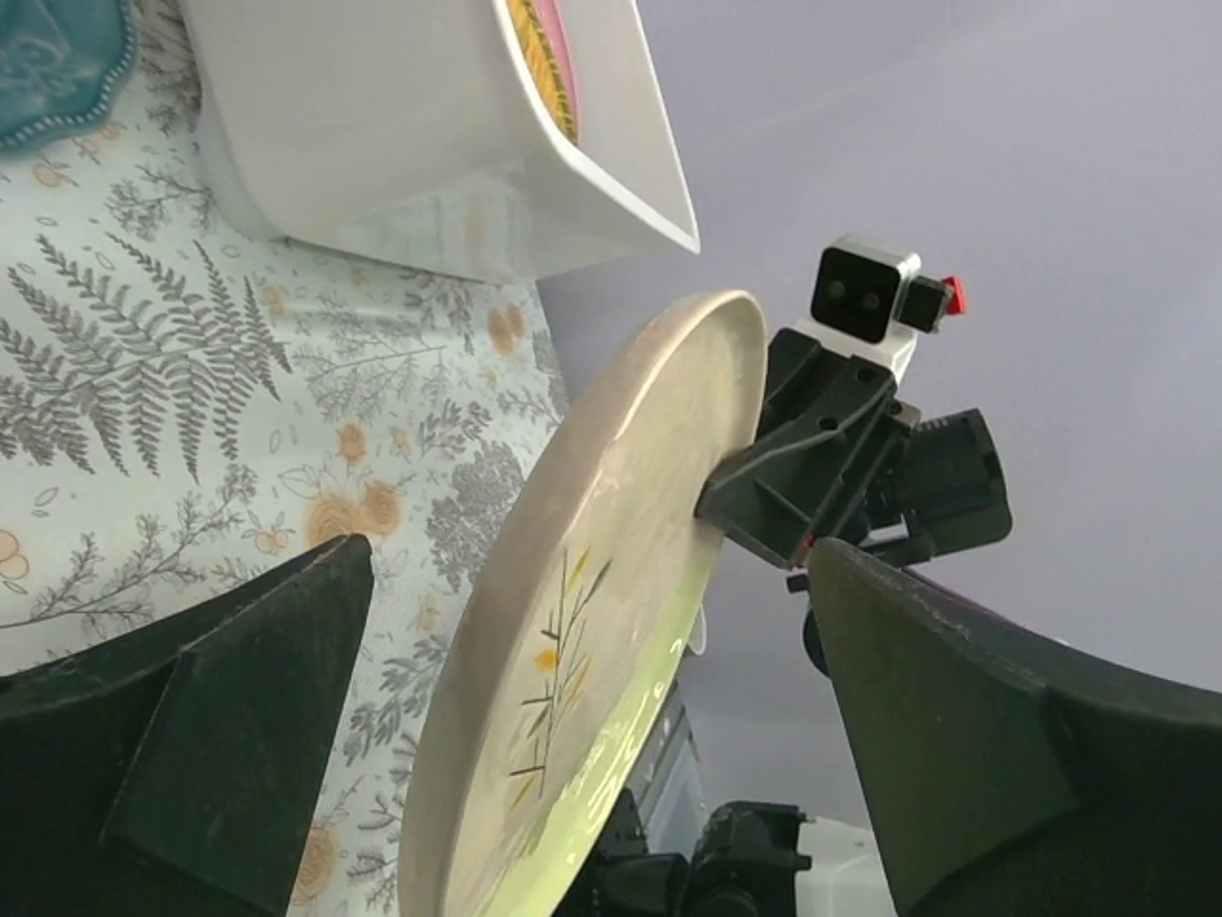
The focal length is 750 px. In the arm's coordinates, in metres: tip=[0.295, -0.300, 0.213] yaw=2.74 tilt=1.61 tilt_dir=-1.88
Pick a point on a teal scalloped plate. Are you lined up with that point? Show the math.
Teal scalloped plate: at (65, 48)
Going straight down, the gripper lands: left of the picture
Error right in the picture ≈ -0.111 m (measured parallel to the ground, though from here the point appears right of the landing spot)
Error up in the picture ≈ 0.203 m
Picture right, in the arm's axes = (cos(yaw), sin(yaw)) = (cos(2.74), sin(2.74)) = (-0.920, 0.391)
Picture up, in the arm's axes = (-sin(yaw), cos(yaw)) = (-0.391, -0.920)
Move = error right × picture right + error up × picture up = -0.111 × (-0.920, 0.391) + 0.203 × (-0.391, -0.920) = (0.023, -0.230) m
Target = tip + move = (0.295, -0.300) + (0.023, -0.230) = (0.318, -0.530) m
Distance to move = √(0.023² + (-0.230)²) = 0.231 m
Lined up (within 0.02 m)? 0.231 ≥ 0.02, so no
